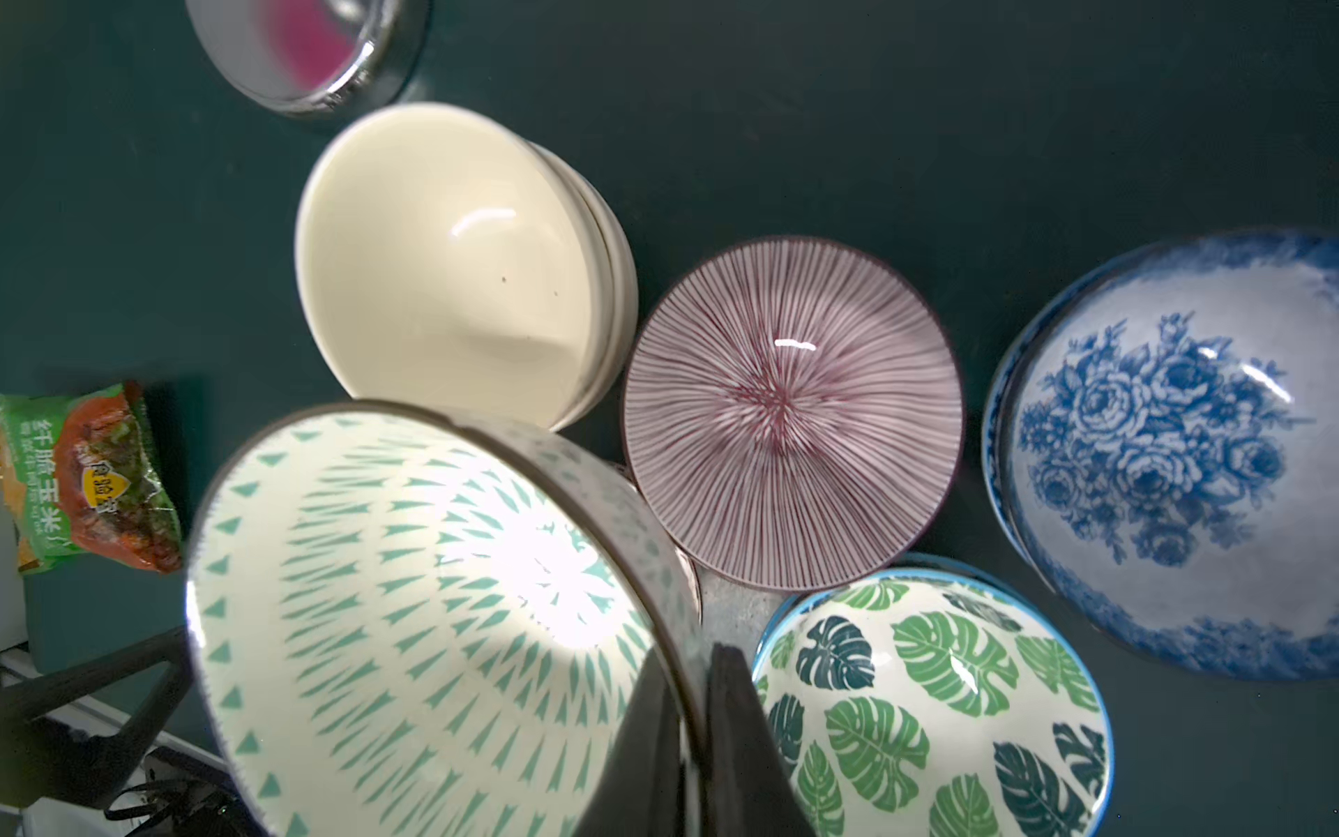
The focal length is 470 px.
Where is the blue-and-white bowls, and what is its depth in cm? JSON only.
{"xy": [1159, 450], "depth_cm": 17.1}
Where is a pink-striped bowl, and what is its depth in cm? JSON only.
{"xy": [790, 413], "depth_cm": 20.2}
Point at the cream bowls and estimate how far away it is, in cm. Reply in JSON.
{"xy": [434, 254], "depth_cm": 20.2}
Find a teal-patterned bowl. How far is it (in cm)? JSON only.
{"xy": [406, 602], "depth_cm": 13.2}
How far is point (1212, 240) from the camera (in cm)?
13.3
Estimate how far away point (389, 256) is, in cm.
18.7
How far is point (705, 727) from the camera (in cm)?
7.3
